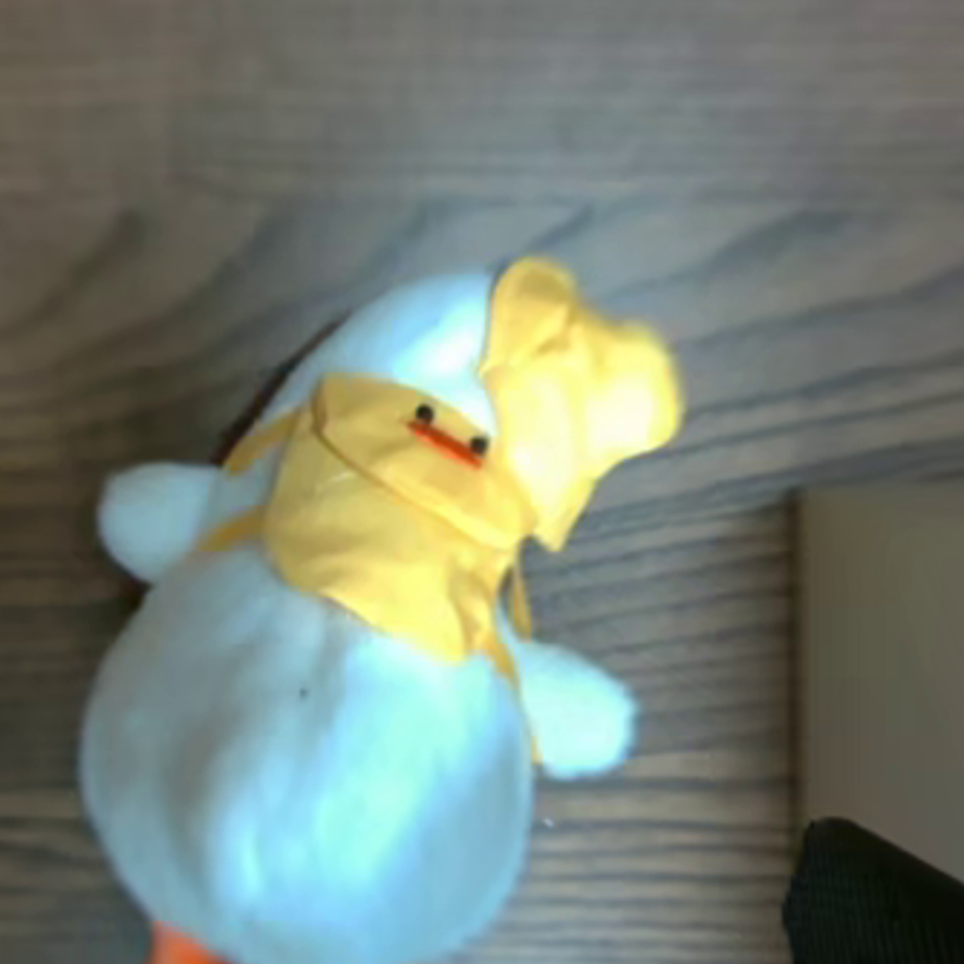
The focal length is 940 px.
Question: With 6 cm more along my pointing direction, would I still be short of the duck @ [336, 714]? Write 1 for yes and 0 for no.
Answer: 0

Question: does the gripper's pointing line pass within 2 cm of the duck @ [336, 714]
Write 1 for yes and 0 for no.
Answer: 1

